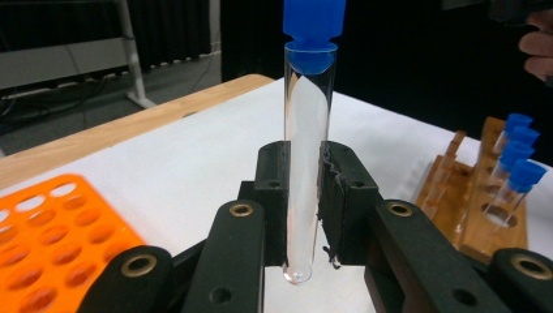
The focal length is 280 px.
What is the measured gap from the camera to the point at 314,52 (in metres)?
0.061

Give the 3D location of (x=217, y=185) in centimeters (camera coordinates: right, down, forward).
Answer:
(-6.8, 3.3, 32.5)

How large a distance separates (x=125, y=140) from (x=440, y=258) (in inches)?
17.41

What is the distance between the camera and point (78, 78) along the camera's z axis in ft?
6.104

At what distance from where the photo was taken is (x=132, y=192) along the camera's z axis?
0.303 m

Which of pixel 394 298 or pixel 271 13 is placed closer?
pixel 394 298

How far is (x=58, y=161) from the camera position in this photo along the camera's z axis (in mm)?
361

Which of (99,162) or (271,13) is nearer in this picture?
(99,162)

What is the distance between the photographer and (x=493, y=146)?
0.922 feet

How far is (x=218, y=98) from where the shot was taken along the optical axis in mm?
558

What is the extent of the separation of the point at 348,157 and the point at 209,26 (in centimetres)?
276.1

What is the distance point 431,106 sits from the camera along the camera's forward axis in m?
0.846

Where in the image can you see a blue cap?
(314, 20)

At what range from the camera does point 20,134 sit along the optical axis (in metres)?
1.420

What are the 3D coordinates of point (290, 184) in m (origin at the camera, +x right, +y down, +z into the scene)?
(0.004, 0.008, 0.082)

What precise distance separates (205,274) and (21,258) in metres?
0.205

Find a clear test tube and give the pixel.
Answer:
(304,162)

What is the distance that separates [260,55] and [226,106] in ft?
3.230

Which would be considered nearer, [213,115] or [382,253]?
[382,253]
